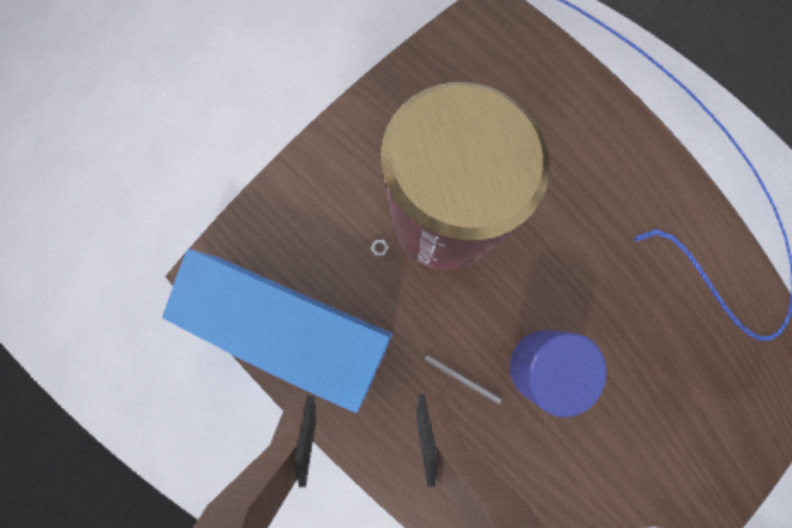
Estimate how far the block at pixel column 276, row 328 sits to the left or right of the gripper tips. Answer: About 0.05 m to the left, I think.
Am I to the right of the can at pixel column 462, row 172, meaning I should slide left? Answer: No
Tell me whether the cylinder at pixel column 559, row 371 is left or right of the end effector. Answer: Hmm, right.
